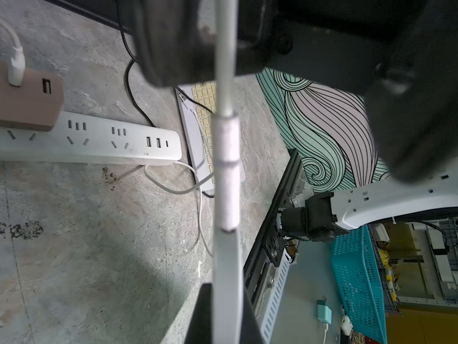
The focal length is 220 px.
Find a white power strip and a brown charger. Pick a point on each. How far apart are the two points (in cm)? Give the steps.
White power strip: pixel (102, 148), depth ≈ 23.0 cm
Brown charger: pixel (27, 105), depth ≈ 16.6 cm
Gap in the image plane ≈ 3.3 cm
Depth gap = 23.0 - 16.6 = 6.4 cm
Distance = √(gap in the image plane² + depth gap²) = √(3.3² + 6.4²) = 7.2 cm
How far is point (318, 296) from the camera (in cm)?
62.5
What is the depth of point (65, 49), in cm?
25.2
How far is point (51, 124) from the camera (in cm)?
18.7
